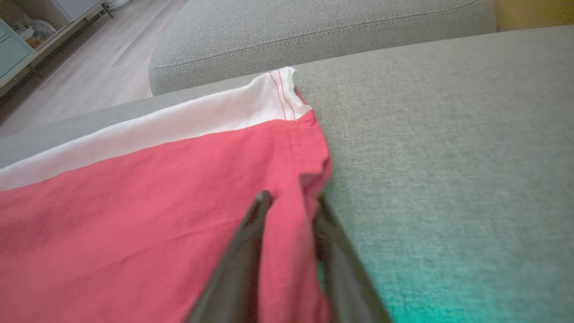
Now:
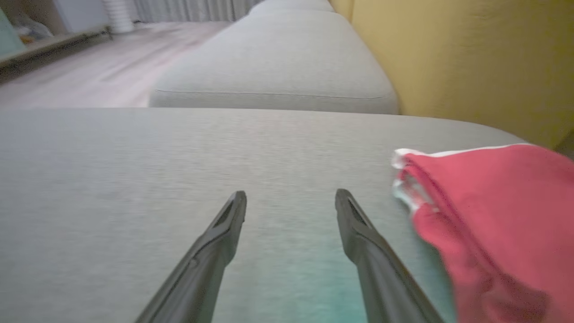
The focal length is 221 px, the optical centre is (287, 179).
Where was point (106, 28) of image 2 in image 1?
[103, 5]
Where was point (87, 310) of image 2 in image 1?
out of view
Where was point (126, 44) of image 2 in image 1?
[127, 18]
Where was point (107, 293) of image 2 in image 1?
out of view
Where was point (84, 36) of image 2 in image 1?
[85, 21]
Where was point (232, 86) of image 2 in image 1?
[243, 39]
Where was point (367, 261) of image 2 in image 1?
on the gripper
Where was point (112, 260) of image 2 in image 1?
out of view
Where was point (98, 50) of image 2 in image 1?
[102, 32]
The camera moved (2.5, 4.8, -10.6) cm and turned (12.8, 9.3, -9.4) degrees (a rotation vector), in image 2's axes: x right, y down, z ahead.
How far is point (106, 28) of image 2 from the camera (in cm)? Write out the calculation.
Match in image 1: (103, 5)
Lens distortion: too large to triangulate
Depth ≈ 229.0 cm
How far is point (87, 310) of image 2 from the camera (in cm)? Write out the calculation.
Match in image 1: out of view, so can't triangulate
Depth ≈ 11.3 cm
